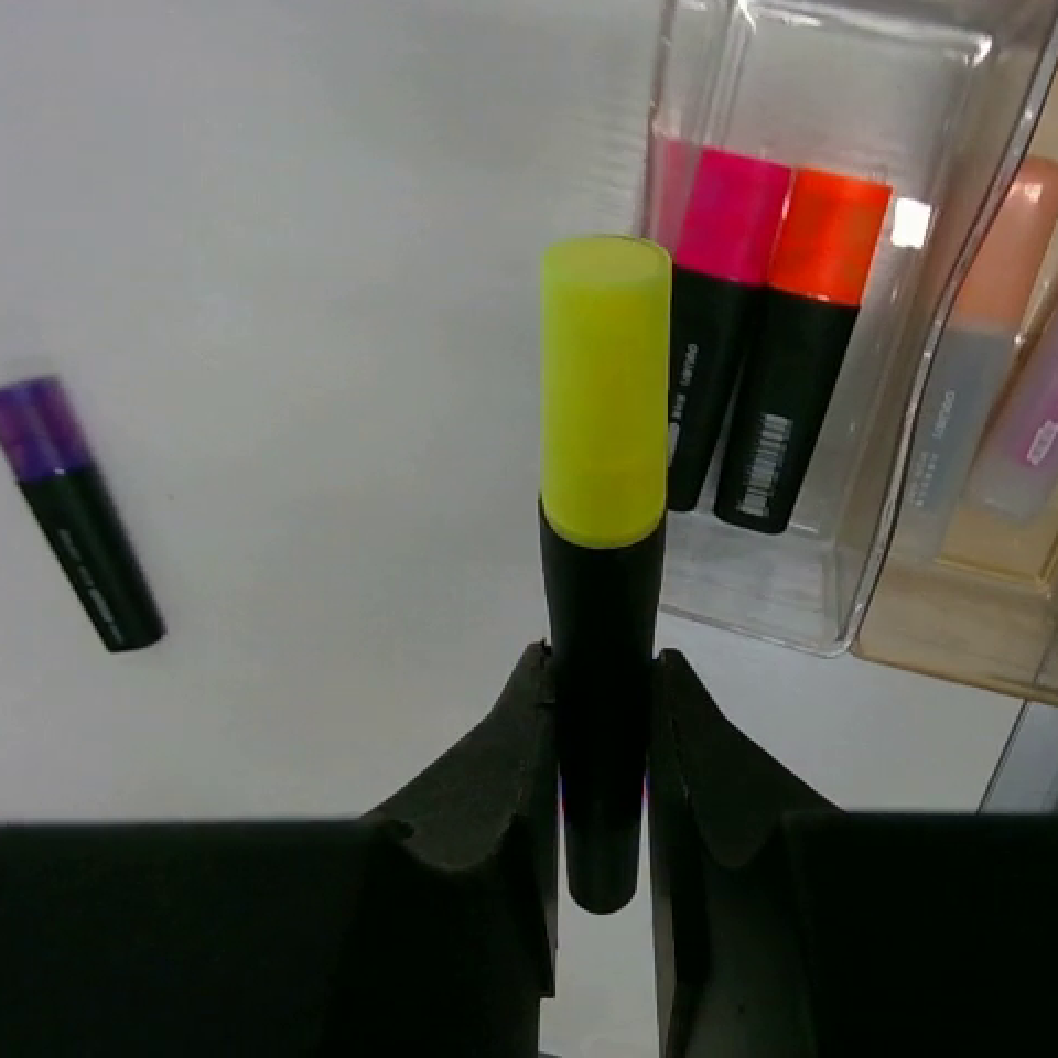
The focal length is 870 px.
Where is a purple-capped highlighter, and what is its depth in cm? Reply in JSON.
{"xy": [29, 413], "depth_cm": 29.7}
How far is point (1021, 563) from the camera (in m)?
0.278
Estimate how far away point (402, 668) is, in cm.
33.0
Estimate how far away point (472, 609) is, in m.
0.316
